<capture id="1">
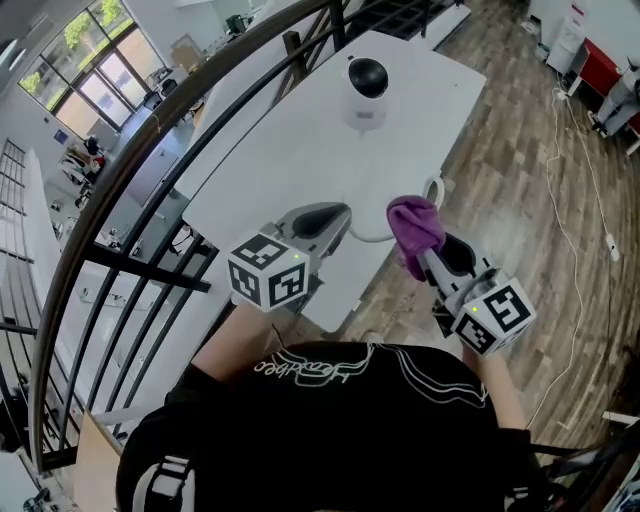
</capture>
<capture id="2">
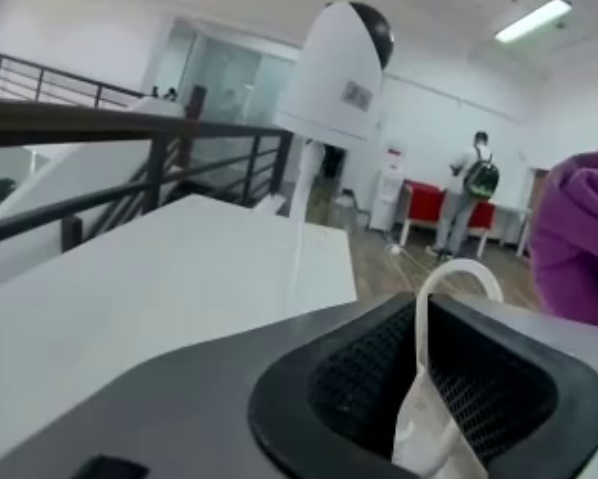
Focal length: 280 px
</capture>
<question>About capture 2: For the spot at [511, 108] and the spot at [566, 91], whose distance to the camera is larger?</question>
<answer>The spot at [511, 108]</answer>
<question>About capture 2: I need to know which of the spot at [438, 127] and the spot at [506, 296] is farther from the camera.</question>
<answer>The spot at [438, 127]</answer>
